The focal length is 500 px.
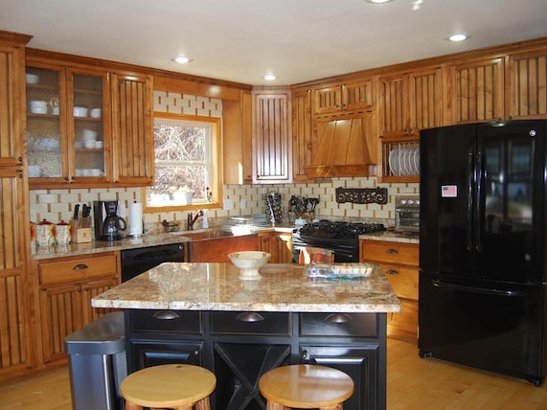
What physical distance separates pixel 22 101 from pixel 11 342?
5.66 feet

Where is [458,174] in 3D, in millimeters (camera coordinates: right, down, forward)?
(1353, -221, 3658)

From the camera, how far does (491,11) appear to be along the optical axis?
3.12 m

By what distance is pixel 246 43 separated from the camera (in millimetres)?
3785

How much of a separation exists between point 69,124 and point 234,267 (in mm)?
2085

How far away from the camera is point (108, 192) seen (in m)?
4.70

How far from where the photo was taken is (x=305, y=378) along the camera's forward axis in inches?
78.8

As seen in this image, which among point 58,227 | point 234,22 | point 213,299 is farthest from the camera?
point 58,227

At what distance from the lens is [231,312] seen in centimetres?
230

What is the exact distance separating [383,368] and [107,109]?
3221mm

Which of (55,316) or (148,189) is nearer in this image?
(55,316)

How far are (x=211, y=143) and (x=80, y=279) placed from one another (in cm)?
234

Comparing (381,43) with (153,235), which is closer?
(381,43)

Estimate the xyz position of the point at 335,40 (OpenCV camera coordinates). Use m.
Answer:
(0.46, -1.22, 3.74)

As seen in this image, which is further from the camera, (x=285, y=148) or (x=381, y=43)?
(x=285, y=148)

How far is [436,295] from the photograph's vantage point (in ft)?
12.6

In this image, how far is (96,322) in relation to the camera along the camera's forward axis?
272 cm

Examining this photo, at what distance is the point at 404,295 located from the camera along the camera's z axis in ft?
14.2

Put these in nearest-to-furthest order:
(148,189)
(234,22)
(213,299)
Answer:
(213,299) → (234,22) → (148,189)

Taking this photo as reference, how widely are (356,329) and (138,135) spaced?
3021 mm

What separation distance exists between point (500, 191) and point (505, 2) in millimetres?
1223

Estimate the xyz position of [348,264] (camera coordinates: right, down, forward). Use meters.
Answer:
(0.42, 0.33, 2.79)

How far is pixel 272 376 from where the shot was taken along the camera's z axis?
6.66 ft
